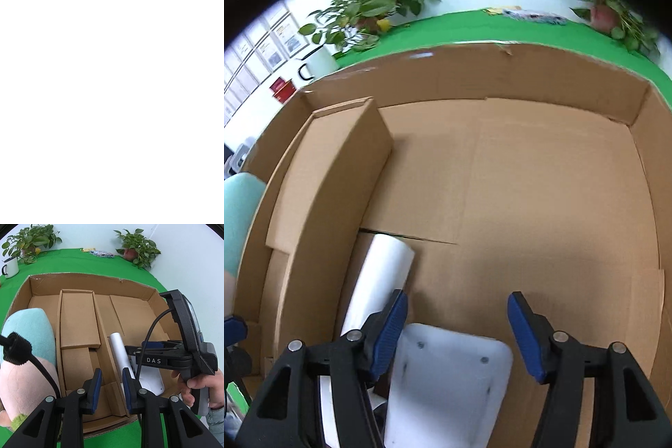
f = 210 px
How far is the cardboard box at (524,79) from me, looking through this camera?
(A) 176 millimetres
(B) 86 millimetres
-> A
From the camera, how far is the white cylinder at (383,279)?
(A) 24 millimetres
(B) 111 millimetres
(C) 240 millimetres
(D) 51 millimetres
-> B
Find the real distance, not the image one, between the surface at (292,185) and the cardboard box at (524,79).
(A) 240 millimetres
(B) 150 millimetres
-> A
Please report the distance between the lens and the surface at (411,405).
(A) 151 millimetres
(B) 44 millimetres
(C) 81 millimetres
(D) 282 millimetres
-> C
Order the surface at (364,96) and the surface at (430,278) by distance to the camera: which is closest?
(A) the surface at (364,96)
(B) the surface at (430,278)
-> B
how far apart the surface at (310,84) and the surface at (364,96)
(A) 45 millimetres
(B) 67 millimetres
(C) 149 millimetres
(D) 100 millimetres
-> D
